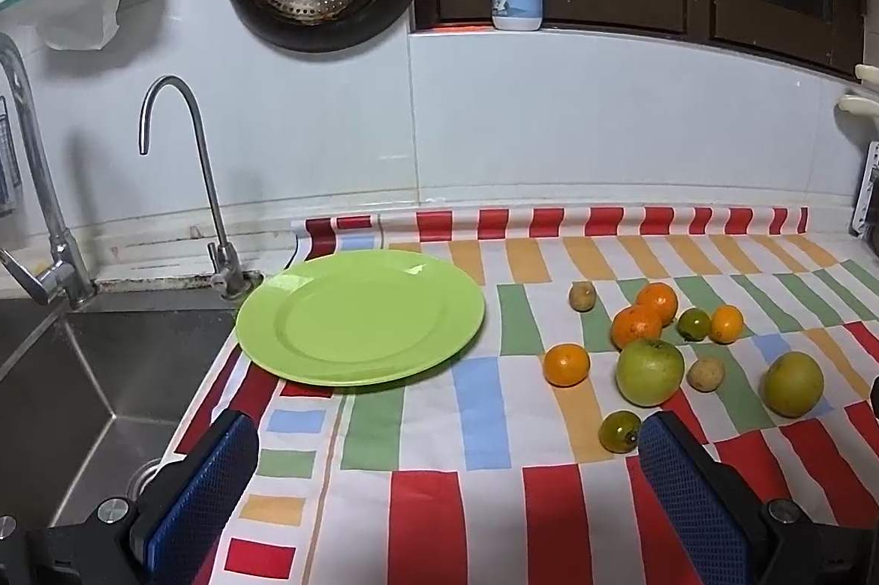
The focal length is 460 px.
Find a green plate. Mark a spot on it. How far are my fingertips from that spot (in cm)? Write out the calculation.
Where the fingertips would meet: pixel (447, 402), depth ~ 13.1 cm
Green plate: pixel (355, 316), depth ~ 41.1 cm
Forward = object depth - fingertip depth = 41.1 - 13.1 = 28.0 cm
Right of the fingertips ~ -8.3 cm
Down from the fingertips ~ -0.5 cm
Straight-line distance = sqrt(forward**2 + right**2 + down**2) = sqrt(28.0**2 + (-8.3)**2 + (-0.5)**2) = 29.2 cm
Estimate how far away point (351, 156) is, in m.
0.53
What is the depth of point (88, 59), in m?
0.43
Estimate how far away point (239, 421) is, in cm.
9.6
